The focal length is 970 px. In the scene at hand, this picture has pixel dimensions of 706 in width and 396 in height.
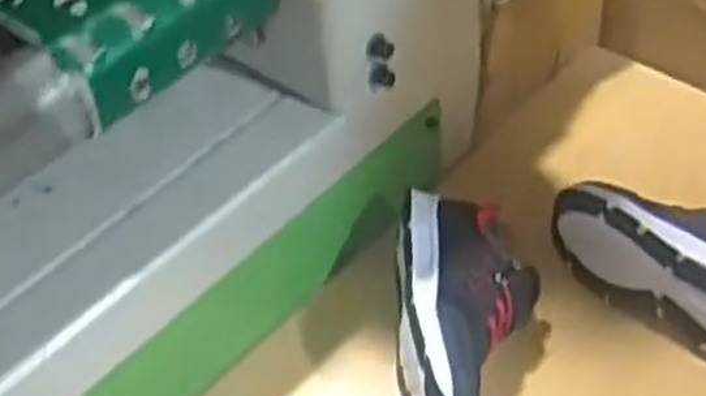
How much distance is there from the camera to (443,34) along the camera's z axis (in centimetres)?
68.2

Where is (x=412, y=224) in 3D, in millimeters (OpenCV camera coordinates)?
(40, 18, 649)

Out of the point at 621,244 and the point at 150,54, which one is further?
the point at 621,244

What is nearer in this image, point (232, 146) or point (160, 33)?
point (160, 33)

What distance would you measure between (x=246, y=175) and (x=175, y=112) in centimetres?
7.8

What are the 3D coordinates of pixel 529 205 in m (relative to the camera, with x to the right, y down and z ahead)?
(0.132, 0.005, 0.722)

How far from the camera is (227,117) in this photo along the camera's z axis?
0.643 metres

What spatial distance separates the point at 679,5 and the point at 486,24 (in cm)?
18.9

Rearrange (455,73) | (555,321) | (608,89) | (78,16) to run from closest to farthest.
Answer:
1. (78,16)
2. (555,321)
3. (455,73)
4. (608,89)

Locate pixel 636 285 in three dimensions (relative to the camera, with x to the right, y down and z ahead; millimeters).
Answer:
(187, 58, 636)

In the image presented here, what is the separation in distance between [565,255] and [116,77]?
33.4 cm

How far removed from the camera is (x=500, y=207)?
71.9cm

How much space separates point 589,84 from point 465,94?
131 mm

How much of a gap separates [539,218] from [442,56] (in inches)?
5.40

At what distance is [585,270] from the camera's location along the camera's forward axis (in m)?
0.675

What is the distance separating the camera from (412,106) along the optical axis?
2.264 ft

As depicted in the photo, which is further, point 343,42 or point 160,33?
point 343,42

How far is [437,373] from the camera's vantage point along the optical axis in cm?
56.1

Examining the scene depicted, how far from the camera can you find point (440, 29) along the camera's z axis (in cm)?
67.6

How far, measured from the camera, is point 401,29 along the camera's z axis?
63.4cm

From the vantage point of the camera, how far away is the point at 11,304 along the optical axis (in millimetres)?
554

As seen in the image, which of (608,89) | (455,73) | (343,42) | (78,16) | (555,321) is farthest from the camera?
(608,89)

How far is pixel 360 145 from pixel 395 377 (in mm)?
159
